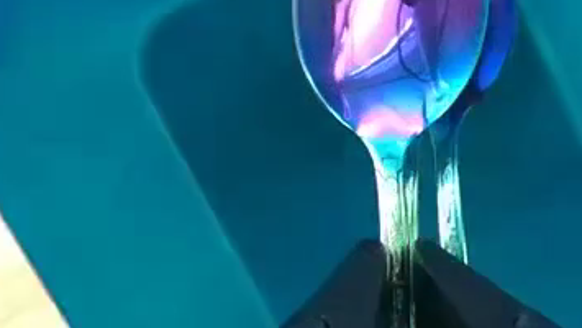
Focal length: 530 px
depth at the blue bin located at 68,115 ... 4.9 inches.
distance the iridescent purple spoon located at 402,0 to the blue bin located at 68,115 ... 3.1 inches.
estimated depth of the surface at 141,130 ... 6.0 inches.
